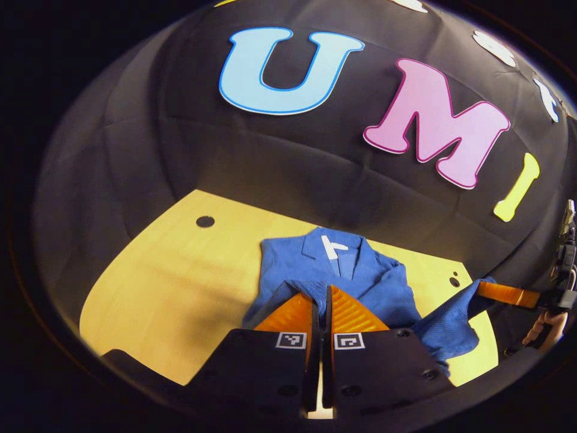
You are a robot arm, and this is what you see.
- How much extra distance from the camera does the blue jacket at (352,270) have compared with the pale wooden table at (165,288)?
- The gap is 13.6 cm.
- the camera and point (363,296) less than 20 cm apart?
- no
- When you look at this picture and think about how far things are from the camera, which would you say is nearer, point (280,162) or point (297,221)?
- Point (280,162), I think.
- Give me the range from the camera to the small white label at (332,246).
- 50.7 cm, roughly.
- Along the viewing direction, how far away is point (268,208)?
- I'd estimate 62.0 cm.
- Give me the depth of point (326,112).
- Depth: 37.2 cm.
- What's the spatial distance between the blue jacket at (352,270) and the pale wooden table at (165,288)?
- I get 44.6 cm.
